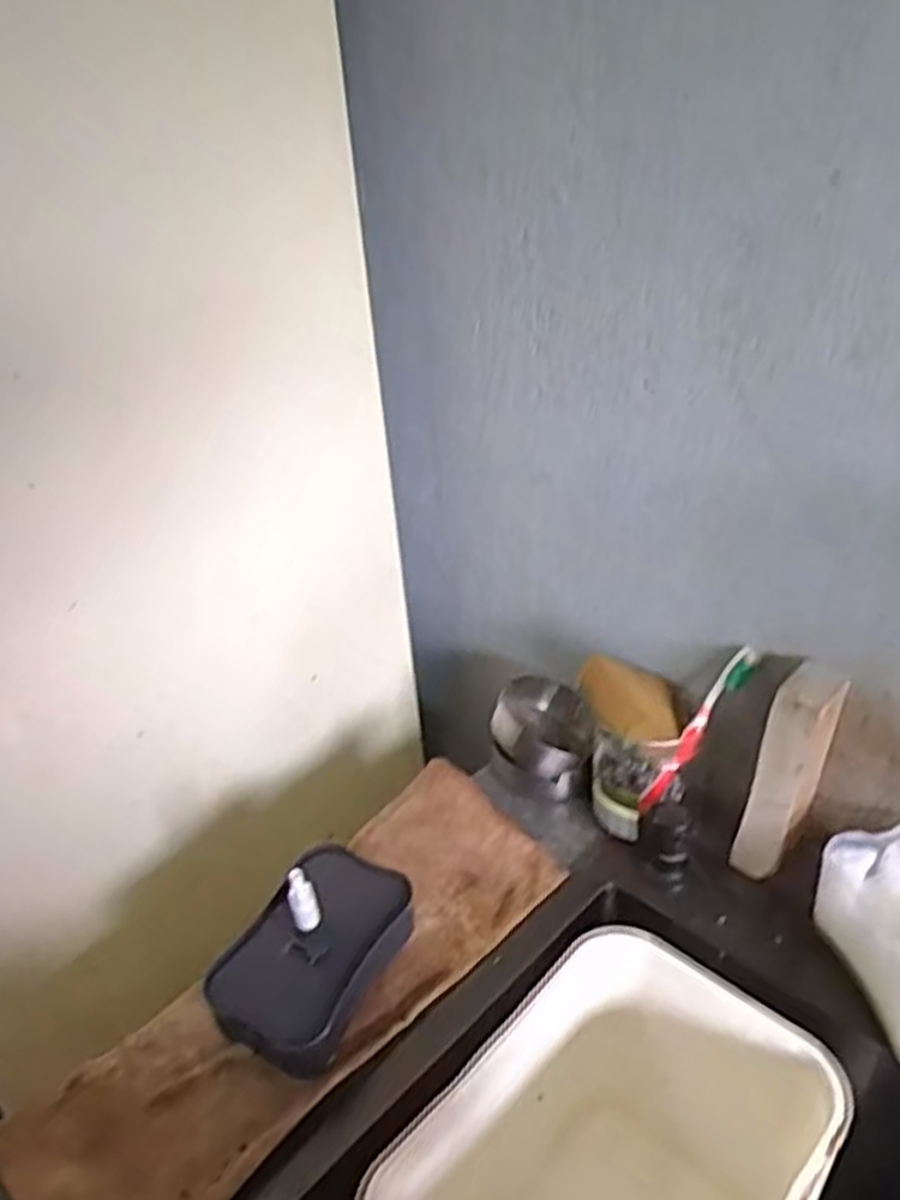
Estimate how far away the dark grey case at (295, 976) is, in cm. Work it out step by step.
Edges: (369, 860), (250, 1050)
Real span across the view ~ 15.1 cm
Span in the image = sqrt((369 - 250)**2 + (1050 - 860)**2) = 224 px
Focal length ~ 880 px
Depth = focal length * real span / span in the image = 880 * 15.1 / 224 = 59.3 cm
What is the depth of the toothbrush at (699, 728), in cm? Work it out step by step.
Edges: (752, 648), (639, 814)
Real span across the view ~ 15.6 cm
Span in the image = sqrt((752 - 639)**2 + (814 - 648)**2) = 201 px
Depth = focal length * real span / span in the image = 880 * 15.6 / 201 = 68.3 cm
